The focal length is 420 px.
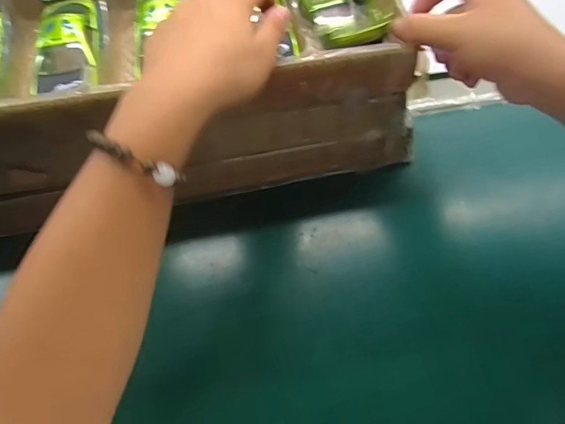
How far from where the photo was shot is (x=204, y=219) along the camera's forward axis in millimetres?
575

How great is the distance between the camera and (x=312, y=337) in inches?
23.15

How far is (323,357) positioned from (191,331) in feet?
0.578

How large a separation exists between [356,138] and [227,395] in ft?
1.229

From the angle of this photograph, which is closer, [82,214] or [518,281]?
[82,214]

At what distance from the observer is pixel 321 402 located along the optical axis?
566 mm

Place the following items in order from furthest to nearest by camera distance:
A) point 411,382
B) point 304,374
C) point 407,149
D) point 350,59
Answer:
point 304,374 > point 411,382 > point 407,149 > point 350,59

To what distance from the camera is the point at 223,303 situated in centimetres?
58.6

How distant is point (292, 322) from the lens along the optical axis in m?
0.594

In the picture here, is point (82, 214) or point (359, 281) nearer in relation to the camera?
point (82, 214)

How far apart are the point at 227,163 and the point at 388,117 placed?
0.477 ft

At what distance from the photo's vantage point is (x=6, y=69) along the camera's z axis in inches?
13.87

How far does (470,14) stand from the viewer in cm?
26.0

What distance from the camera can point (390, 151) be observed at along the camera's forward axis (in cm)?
39.2

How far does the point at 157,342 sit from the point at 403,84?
42.3cm

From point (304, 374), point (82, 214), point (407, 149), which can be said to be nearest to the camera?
point (82, 214)

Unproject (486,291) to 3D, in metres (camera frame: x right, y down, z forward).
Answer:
(0.231, 0.089, 0.474)

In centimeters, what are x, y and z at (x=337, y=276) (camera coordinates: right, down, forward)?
(7.7, 8.7, 58.6)

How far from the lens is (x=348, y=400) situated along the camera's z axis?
55.6 cm

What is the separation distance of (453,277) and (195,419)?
35.5 centimetres

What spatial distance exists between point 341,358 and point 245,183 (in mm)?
300

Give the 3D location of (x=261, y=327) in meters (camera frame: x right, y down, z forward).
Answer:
(-0.026, 0.154, 0.591)

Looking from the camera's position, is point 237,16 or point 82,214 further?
point 237,16
